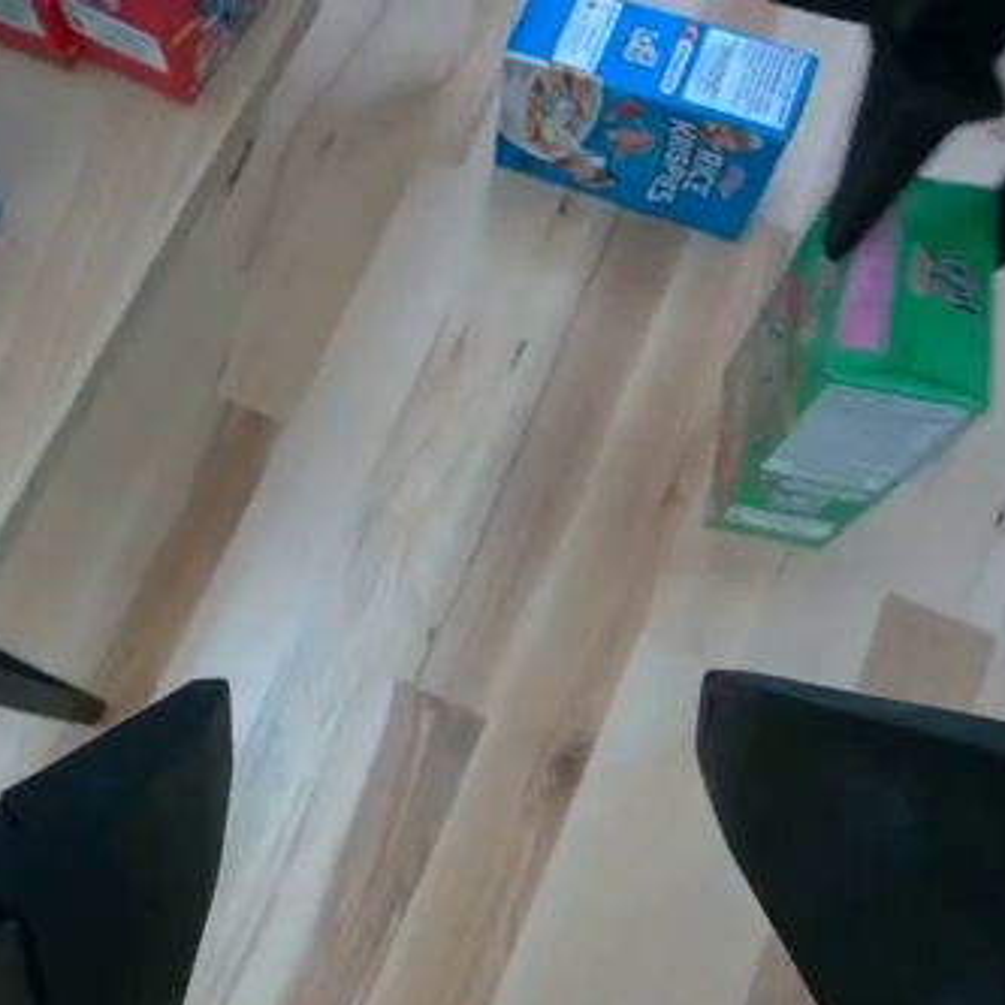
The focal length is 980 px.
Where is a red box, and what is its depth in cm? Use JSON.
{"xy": [164, 49], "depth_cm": 28.8}
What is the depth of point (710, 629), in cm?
40.9
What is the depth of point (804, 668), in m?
0.403
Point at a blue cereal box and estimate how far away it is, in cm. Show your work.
Location: (653, 104)
Endpoints: (505, 66), (782, 150)
Size in the image = √((782 − 505)² + (150 − 66)²) = 289 px
Physical size ≈ 11.7 cm
Distance = focal length × physical size ÷ size in the image = 980 × 11.7 ÷ 289 = 39.7 cm
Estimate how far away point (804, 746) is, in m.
0.084
